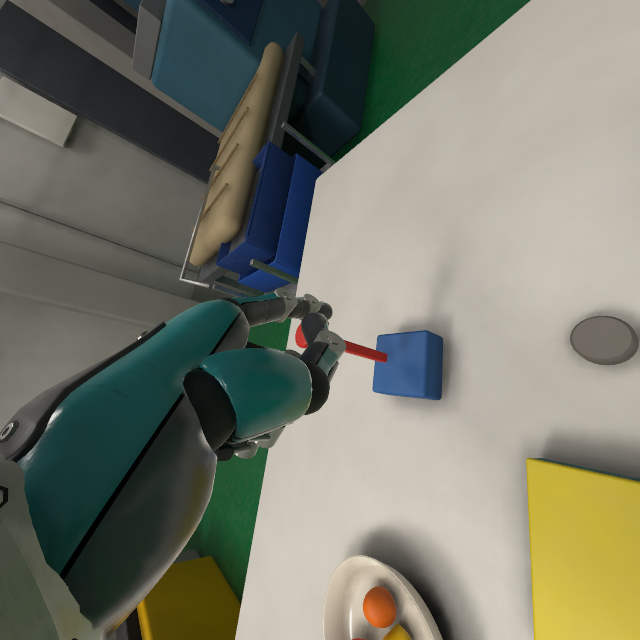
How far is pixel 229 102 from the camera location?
2.293 m

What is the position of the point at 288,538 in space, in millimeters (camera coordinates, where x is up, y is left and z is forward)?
(-465, 67, 602)

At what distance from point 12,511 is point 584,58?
0.679m

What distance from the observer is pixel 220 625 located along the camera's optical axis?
65.59 inches

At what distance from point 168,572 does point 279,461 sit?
88.00 inches

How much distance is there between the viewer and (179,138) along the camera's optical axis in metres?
3.263

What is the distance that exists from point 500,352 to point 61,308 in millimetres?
3117

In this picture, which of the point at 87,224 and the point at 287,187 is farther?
the point at 87,224

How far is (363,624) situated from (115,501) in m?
0.577

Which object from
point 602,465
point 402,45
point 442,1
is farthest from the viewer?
point 402,45

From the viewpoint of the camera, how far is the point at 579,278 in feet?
1.108

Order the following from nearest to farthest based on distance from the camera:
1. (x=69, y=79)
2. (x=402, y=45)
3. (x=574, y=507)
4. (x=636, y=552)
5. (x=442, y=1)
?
1. (x=636, y=552)
2. (x=574, y=507)
3. (x=442, y=1)
4. (x=402, y=45)
5. (x=69, y=79)

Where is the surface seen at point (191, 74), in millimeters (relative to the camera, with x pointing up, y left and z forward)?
(1847, 967, 2125)

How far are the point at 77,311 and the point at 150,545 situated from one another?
310.6cm

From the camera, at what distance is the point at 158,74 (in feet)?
7.090

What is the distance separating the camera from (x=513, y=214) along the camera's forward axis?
0.419 m

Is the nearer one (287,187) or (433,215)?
(433,215)

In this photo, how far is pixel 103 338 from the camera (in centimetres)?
266.1

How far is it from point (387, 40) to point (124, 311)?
3.246 metres

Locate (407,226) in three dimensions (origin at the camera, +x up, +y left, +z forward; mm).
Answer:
(192, -180, 581)

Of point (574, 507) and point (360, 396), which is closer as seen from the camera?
point (574, 507)

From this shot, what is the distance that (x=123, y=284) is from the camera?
8.120ft

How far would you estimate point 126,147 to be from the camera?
2972 millimetres
